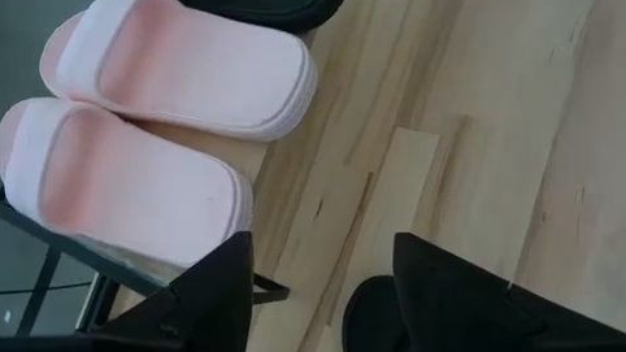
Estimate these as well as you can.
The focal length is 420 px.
**Question:** Has the spot at pixel (220, 16) got more than 0.2 m of space between it and the camera? Reply YES or NO.
**Answer:** YES.

**Question:** The spot at pixel (286, 40) or the spot at pixel (600, 29), farther from camera?
**Answer:** The spot at pixel (600, 29).

**Question:** The spot at pixel (353, 109) and the spot at pixel (114, 221): which of them is farther from the lens?
**Answer:** The spot at pixel (353, 109).

**Question:** What is the direct line distance between the spot at pixel (353, 109) and the spot at pixel (114, 221) (m)? Round it.
**Answer:** About 0.26 m.

**Question:** How far into the scene is the spot at pixel (90, 252), counting from the camera (m)? Round it.
**Answer:** About 0.29 m.

**Question:** How much distance lies between the spot at pixel (600, 29) and the spot at pixel (90, 252), point to point (m)? Round it.
**Answer:** About 0.46 m.

**Question:** Determine the distance from the spot at pixel (286, 40) to the spot at pixel (220, 16). Report lengths in m. Round it.
**Answer:** About 0.07 m.

